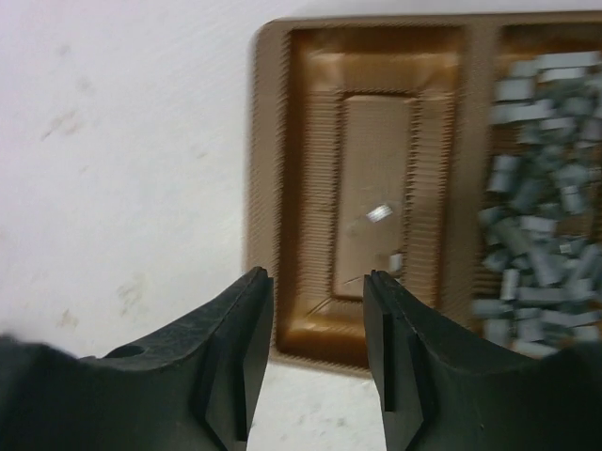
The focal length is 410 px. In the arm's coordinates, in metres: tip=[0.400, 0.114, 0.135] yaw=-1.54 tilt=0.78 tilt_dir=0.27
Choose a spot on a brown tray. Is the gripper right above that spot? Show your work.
Brown tray: pixel (373, 135)
Spot straight below the gripper: (364, 230)
Offset right in the picture ~ 0.005 m
Offset up in the picture ~ 0.062 m
Picture right, in the arm's axes = (cos(yaw), sin(yaw)) = (cos(-1.54), sin(-1.54)) = (0.031, -1.000)
Picture up, in the arm's axes = (-sin(yaw), cos(yaw)) = (1.000, 0.031)
Move = offset right * picture right + offset up * picture up = 0.005 * (0.031, -1.000) + 0.062 * (1.000, 0.031) = (0.062, -0.003) m
Target = tip + move = (0.400, 0.114) + (0.062, -0.003) = (0.462, 0.111) m
Length of the move = sqrt(0.062**2 + (-0.003)**2) = 0.062 m
Lined up (within 0.02 m)? 0.062 >= 0.02, so no
